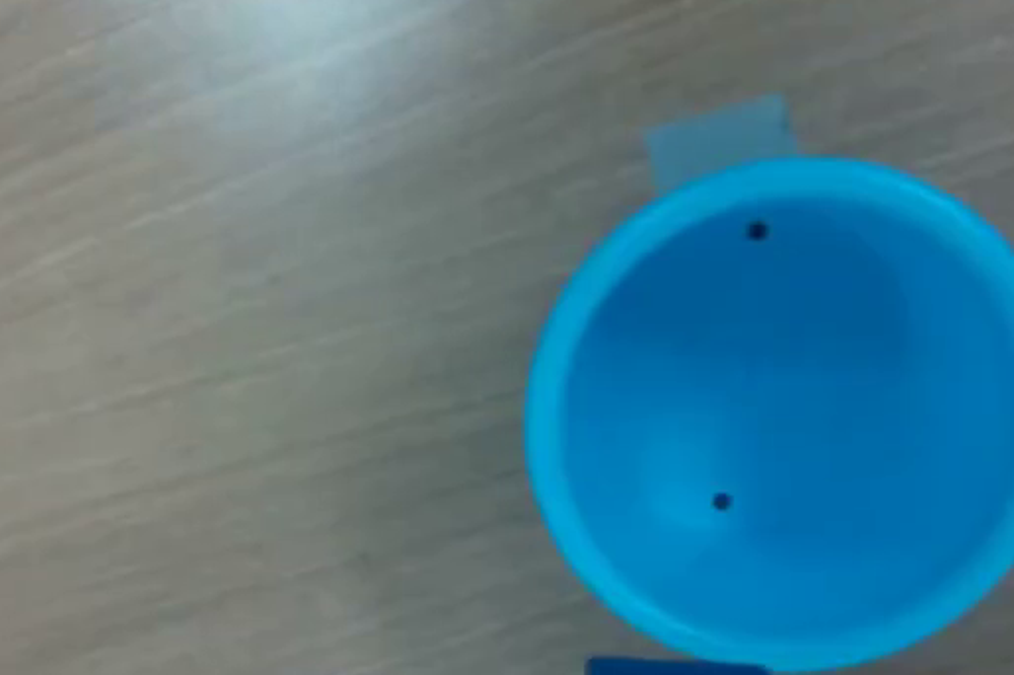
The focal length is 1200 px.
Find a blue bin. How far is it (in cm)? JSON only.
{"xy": [799, 399], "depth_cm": 29.4}
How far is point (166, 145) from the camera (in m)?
0.30
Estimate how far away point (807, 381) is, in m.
0.29
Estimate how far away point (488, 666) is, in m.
0.33
